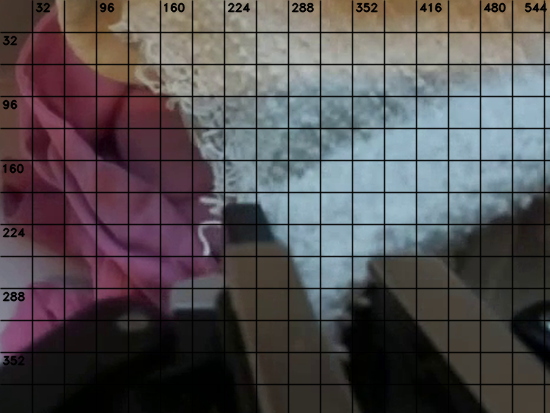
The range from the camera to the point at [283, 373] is 10.3 centimeters.
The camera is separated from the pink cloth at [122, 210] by 24.7 centimeters.
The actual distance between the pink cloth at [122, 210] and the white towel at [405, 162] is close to 11.5 centimeters.
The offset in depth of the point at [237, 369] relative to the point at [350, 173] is -4.8 centimeters.
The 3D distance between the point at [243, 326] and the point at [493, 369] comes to 3.1 centimeters.
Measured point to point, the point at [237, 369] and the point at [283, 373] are 0.8 centimeters apart.
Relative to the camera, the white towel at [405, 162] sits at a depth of 15.3 centimeters.
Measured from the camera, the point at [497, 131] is 15.2 centimeters away.
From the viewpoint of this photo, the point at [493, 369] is 11.0 centimeters away.
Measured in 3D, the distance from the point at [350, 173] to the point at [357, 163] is 0.2 centimeters.
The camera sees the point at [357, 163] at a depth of 15.7 centimeters.
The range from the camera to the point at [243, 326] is 11.8 centimeters.
